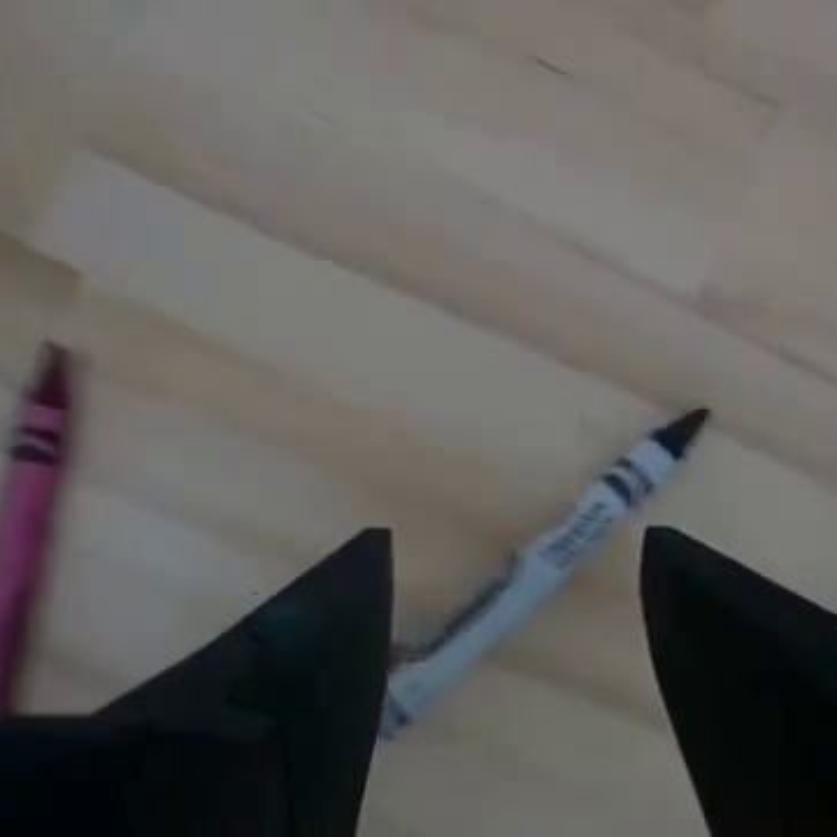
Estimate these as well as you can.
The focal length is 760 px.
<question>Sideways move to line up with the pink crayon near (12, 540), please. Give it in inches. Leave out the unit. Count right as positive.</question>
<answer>-3.7</answer>
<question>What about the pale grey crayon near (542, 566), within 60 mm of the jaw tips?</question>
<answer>yes</answer>
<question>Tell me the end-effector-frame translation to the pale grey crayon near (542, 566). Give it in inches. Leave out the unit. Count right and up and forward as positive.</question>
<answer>0.3, -0.8, 1.2</answer>
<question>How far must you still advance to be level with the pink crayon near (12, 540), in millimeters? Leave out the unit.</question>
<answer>31</answer>
